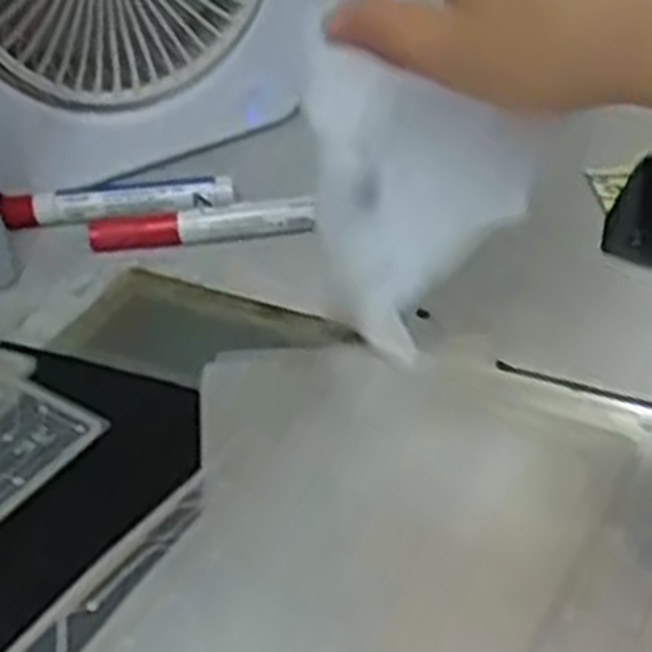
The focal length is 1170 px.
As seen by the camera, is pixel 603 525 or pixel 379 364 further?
pixel 379 364

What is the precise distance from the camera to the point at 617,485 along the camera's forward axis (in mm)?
361

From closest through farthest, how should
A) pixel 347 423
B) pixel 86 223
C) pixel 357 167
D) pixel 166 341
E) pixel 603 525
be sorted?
pixel 603 525 < pixel 347 423 < pixel 357 167 < pixel 166 341 < pixel 86 223

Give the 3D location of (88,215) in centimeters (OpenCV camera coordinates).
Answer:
(-11.7, -5.4, 58.3)

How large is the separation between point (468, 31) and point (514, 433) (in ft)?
0.417

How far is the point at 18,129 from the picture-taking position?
591mm

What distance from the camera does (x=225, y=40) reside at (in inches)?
24.40

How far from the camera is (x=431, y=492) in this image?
1.168ft

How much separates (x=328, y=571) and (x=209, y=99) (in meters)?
0.369

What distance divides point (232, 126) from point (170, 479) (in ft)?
0.782

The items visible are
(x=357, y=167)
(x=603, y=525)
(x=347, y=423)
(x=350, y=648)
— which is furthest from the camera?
(x=357, y=167)

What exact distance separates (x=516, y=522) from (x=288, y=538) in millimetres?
68

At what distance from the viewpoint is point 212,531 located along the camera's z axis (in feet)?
1.167

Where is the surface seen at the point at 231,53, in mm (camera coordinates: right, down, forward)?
(-50, -143, 628)

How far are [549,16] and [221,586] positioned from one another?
0.189 metres

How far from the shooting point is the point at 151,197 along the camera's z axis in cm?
58.3

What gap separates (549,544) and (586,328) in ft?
0.567

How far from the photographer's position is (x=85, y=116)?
0.608 metres

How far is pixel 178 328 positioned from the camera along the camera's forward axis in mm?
511

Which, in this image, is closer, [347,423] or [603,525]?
[603,525]

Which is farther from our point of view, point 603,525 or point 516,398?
point 516,398

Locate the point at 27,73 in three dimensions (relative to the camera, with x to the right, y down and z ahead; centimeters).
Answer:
(-14.6, -12.3, 58.4)

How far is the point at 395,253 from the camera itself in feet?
1.434
